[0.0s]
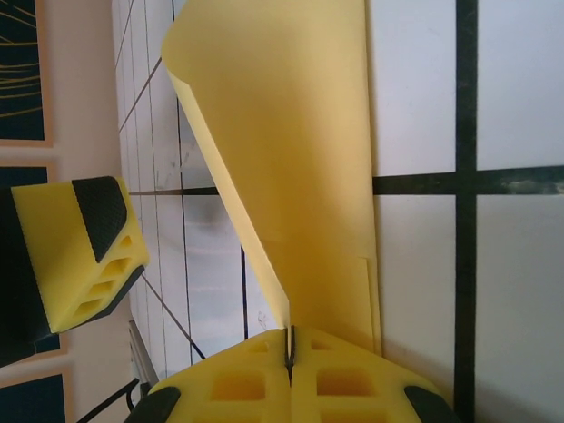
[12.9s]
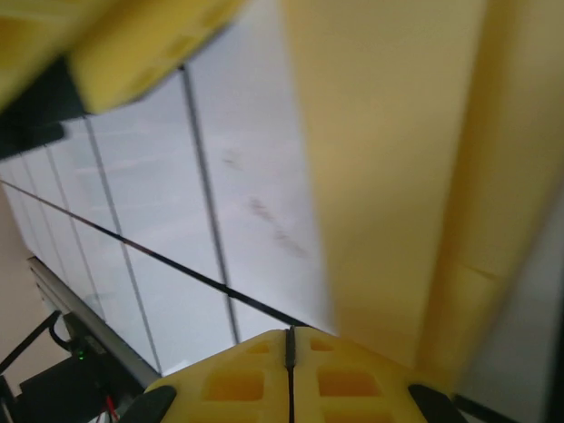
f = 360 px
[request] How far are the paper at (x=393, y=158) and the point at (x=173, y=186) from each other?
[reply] It's about 93 mm.
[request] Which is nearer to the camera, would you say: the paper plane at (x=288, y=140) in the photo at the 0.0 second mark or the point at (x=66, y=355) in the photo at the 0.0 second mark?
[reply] The paper plane at (x=288, y=140) in the photo at the 0.0 second mark, by the look of it.
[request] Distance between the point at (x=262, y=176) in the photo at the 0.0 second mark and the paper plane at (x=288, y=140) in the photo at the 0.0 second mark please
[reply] 13 mm or so.
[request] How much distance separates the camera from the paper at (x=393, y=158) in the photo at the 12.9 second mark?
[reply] Close to 71 mm.
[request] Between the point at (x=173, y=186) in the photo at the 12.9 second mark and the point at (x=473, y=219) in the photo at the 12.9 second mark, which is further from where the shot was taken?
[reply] The point at (x=173, y=186) in the photo at the 12.9 second mark is the more distant one.
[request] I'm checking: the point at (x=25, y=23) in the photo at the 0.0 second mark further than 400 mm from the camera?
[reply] yes
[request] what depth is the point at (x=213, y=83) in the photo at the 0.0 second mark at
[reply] Approximately 106 mm.
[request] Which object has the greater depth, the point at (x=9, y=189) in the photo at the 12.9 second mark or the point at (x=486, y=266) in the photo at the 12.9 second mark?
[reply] That's the point at (x=9, y=189) in the photo at the 12.9 second mark.
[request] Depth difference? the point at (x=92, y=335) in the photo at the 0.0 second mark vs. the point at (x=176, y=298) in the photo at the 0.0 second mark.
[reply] Close to 339 mm.
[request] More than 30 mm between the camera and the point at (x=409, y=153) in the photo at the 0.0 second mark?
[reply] yes
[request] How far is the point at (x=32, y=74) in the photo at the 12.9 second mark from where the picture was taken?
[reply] Maybe 76 mm.
